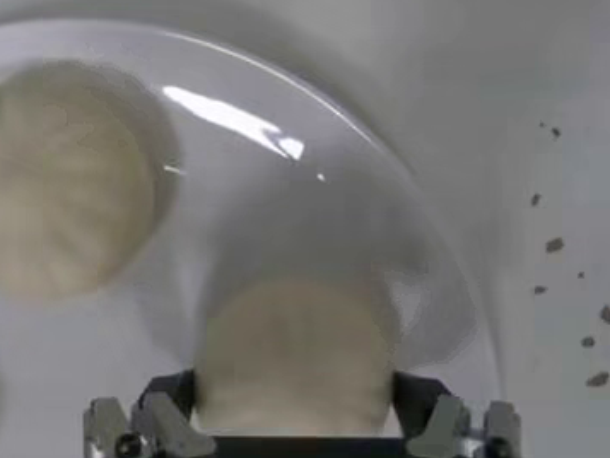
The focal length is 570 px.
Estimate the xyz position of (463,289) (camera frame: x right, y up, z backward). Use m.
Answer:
(0.064, -0.025, -0.234)

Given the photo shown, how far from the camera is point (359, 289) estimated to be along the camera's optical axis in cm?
23.4

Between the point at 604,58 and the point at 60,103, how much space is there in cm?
22.4

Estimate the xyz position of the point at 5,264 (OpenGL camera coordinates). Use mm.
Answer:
(-108, -13, -197)

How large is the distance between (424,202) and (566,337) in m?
0.088

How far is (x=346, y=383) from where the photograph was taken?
217mm

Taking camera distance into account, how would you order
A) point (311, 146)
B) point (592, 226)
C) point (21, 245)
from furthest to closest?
point (592, 226), point (311, 146), point (21, 245)

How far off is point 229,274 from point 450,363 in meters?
0.098

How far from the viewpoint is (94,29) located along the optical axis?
20.9cm

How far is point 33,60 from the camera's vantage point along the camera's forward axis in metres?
0.209

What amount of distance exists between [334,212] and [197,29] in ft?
0.309

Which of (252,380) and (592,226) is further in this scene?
(592,226)

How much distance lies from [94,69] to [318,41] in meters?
0.091

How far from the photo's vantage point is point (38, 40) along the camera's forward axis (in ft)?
0.679

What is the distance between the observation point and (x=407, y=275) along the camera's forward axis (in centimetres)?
23.4

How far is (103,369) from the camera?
22.3 centimetres

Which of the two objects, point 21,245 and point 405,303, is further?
point 405,303

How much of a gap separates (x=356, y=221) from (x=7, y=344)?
14.9 cm

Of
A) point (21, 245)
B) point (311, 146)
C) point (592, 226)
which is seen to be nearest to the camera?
point (21, 245)

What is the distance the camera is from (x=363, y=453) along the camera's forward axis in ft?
0.506

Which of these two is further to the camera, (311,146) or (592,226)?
(592,226)

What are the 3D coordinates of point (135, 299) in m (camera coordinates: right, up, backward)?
(-0.069, -0.029, -0.225)

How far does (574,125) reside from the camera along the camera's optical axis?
25.2 cm
